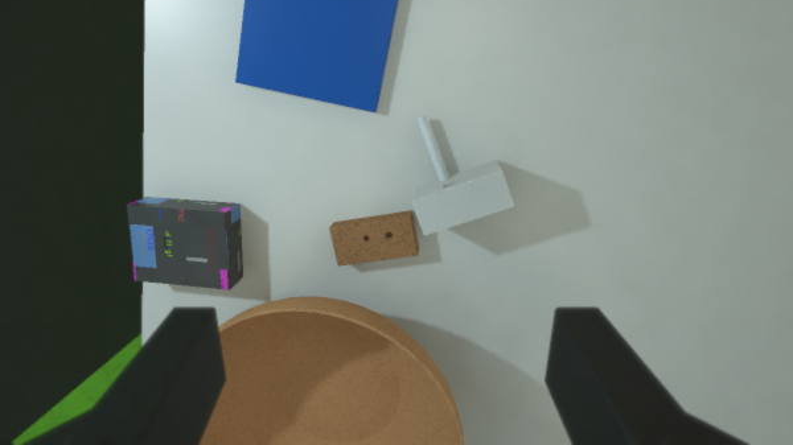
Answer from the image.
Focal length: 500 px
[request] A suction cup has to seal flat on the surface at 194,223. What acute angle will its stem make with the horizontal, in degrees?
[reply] ~90 deg.
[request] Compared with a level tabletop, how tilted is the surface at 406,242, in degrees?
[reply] ~1 deg.
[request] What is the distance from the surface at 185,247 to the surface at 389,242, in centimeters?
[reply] ~16 centimeters.
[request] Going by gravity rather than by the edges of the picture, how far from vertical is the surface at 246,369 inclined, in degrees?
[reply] ~51 deg.
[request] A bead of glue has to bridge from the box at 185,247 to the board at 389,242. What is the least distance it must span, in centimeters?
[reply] ~8 centimeters.
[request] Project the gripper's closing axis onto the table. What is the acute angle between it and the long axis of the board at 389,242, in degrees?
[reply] ~11 deg.
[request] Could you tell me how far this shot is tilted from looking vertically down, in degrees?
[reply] ~18 deg.
